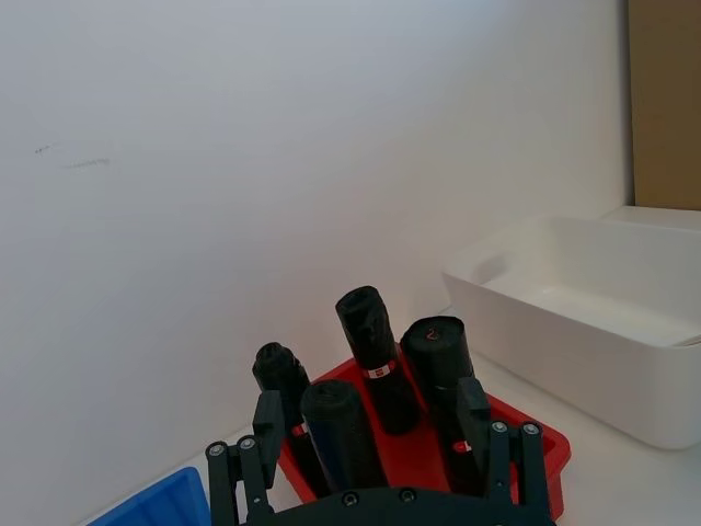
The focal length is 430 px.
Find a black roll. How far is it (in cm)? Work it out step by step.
Location: (334, 413)
Opposite edges: (314, 447), (371, 427)
Size in pixels = √((371 − 314)² + (447 − 427)²) = 60 px
Actual size ≈ 4.0 cm
Distance = focal length × actual size / size in pixels = 430 × 4.0 / 60 = 28.7 cm
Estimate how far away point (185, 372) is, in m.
0.493
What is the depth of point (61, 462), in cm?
44.6
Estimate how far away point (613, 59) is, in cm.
76.0
